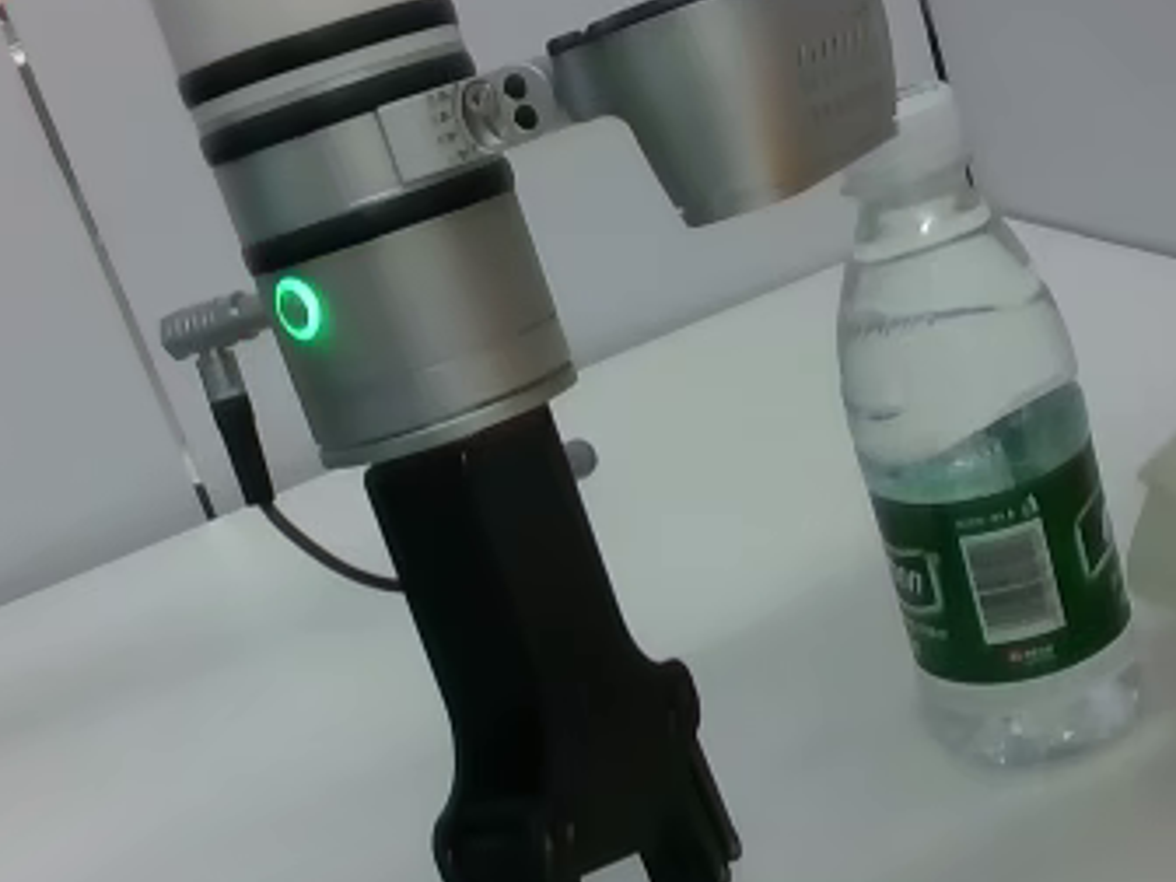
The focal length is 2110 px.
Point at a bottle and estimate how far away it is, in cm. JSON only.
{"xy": [960, 376], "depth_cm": 52.4}
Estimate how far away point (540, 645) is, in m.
0.424
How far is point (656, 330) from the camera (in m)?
1.026
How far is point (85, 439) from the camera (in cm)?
95.1
